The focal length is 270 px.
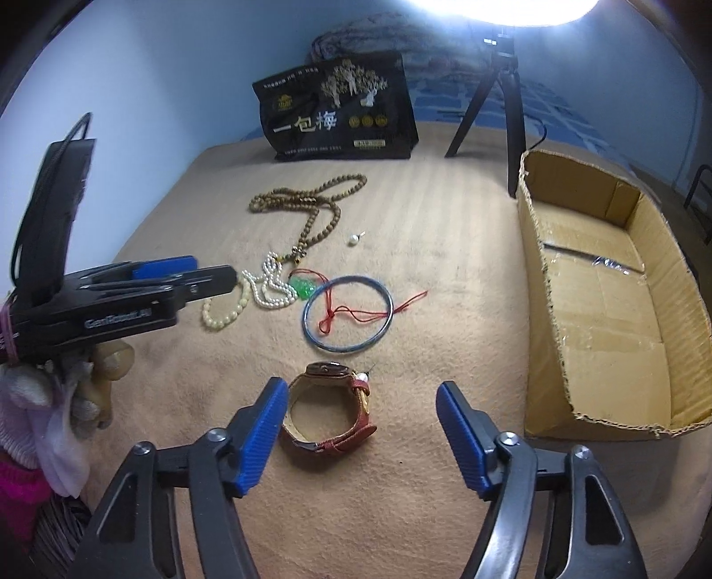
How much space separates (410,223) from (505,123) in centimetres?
43.3

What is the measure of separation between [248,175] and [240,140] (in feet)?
1.22

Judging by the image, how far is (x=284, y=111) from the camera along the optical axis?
0.33 metres

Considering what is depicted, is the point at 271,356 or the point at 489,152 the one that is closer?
the point at 271,356

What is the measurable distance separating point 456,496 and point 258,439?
0.12 metres

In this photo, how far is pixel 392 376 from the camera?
177mm

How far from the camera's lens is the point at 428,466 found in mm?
141

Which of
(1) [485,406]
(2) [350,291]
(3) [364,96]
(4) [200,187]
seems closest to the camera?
(1) [485,406]

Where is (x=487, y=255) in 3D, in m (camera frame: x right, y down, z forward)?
(0.113, -0.047, 0.217)

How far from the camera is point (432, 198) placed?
273mm

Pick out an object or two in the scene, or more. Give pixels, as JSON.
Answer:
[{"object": "cardboard box", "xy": [623, 321]}, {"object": "blue bangle", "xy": [347, 312]}]

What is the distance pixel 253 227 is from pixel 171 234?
0.583 ft

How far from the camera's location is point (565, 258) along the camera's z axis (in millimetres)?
194

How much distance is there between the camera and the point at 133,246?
376 millimetres

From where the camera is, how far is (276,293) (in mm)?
237

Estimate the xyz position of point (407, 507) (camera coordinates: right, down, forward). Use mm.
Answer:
(29, 116, 129)

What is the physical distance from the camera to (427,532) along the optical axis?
0.12 m

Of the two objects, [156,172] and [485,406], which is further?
[156,172]
